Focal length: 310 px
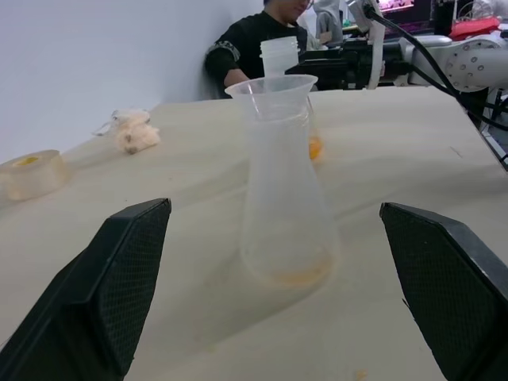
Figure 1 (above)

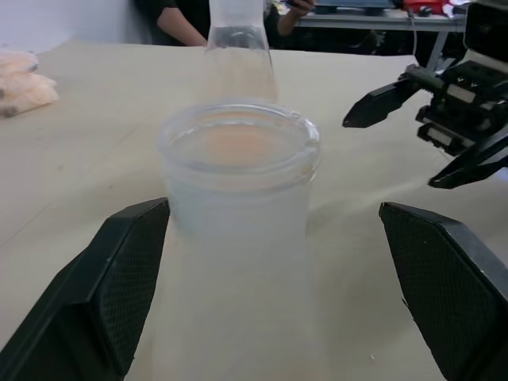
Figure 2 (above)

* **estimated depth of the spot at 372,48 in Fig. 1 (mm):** 345
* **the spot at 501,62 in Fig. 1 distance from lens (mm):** 321
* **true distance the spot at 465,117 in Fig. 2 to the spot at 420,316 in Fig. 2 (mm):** 188
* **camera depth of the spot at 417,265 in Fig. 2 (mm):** 80
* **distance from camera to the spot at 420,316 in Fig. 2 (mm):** 78
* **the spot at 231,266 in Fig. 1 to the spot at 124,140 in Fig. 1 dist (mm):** 430
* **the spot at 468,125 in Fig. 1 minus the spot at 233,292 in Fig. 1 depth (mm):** 236
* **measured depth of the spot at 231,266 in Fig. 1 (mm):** 273
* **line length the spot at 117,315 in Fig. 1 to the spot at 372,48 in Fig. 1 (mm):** 376
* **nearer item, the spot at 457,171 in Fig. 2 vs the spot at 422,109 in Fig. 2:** spot at 457,171 in Fig. 2
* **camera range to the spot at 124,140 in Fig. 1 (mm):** 599
